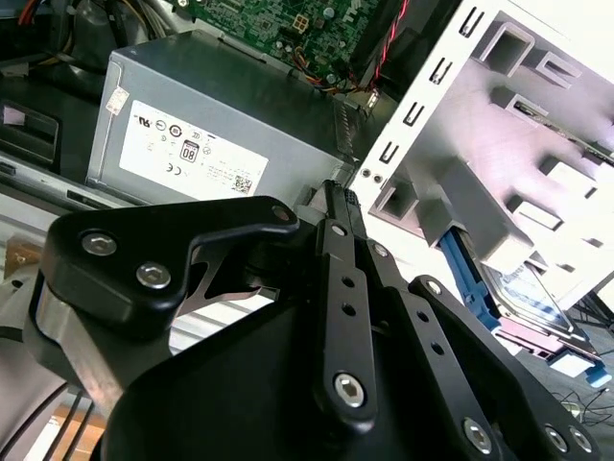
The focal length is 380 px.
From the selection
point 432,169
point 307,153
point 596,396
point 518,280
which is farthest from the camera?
point 596,396

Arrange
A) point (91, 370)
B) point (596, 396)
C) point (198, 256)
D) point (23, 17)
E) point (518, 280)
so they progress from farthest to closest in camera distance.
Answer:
point (596, 396) > point (518, 280) > point (23, 17) > point (198, 256) > point (91, 370)

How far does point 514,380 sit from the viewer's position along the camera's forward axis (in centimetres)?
8.7

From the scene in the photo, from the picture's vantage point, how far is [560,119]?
0.34m

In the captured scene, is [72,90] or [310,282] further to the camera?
[72,90]

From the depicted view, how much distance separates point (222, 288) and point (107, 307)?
0.125 feet

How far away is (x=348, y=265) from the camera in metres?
0.10

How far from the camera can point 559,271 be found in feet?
1.45

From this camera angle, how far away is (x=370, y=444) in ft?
0.21

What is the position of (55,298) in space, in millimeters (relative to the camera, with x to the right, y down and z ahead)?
(-49, 14, 74)

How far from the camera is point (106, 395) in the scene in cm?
6.6

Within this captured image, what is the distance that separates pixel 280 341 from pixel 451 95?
32.5 cm

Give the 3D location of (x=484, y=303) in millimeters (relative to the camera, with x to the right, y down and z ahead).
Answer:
(133, 56, 283)

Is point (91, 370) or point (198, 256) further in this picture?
point (198, 256)

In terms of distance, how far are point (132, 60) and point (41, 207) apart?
104mm

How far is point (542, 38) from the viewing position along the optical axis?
306 millimetres

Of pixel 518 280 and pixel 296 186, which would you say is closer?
pixel 296 186

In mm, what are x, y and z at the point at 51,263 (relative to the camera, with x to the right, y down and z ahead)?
(-48, 7, 71)

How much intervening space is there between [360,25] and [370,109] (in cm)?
6.8

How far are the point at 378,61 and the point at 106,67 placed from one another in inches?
10.58

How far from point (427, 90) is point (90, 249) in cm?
15.7

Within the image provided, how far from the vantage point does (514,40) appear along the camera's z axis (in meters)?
0.29

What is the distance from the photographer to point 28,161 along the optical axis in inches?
8.52
